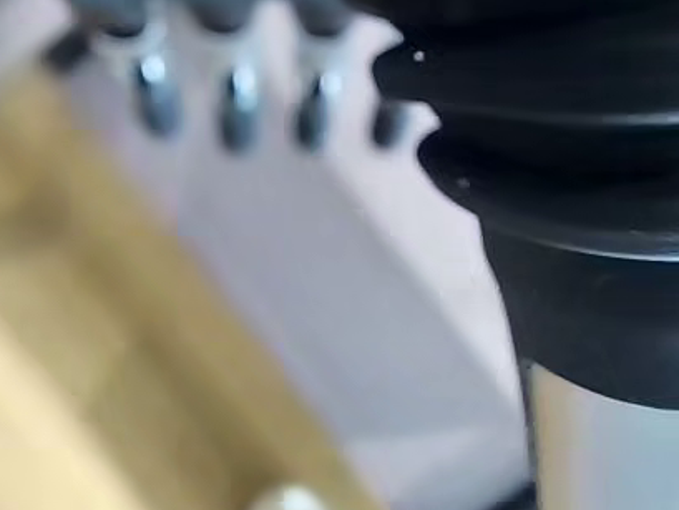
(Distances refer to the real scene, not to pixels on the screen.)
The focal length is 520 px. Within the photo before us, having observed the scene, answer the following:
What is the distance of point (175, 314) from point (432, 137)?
1.752ft

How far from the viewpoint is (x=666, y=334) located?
0.082m

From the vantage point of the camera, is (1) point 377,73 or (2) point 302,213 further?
(2) point 302,213

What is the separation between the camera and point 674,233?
6.6 cm

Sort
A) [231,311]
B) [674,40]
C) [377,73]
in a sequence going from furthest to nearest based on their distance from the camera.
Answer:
[231,311] → [377,73] → [674,40]

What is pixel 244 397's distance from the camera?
23.20 inches

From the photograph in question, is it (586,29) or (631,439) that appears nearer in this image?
(586,29)

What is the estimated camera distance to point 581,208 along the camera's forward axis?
7.0cm

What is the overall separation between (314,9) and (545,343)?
0.270 ft

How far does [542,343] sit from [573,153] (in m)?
0.038

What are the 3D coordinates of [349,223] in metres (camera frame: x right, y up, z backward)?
(0.011, 0.040, -0.648)

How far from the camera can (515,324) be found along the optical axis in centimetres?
9.8

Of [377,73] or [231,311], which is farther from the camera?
[231,311]

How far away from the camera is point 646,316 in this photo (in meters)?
0.082

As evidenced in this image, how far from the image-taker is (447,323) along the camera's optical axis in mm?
672

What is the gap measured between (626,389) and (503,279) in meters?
0.025

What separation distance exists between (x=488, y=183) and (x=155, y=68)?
0.103 m

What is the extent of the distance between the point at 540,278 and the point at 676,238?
2.4 cm

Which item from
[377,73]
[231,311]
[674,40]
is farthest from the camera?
[231,311]

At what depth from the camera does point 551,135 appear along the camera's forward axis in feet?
0.230

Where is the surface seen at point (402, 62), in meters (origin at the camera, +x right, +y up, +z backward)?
(0.009, 0.027, -0.074)

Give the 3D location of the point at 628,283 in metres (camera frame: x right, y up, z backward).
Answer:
(0.042, -0.004, -0.080)

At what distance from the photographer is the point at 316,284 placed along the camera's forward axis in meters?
0.659
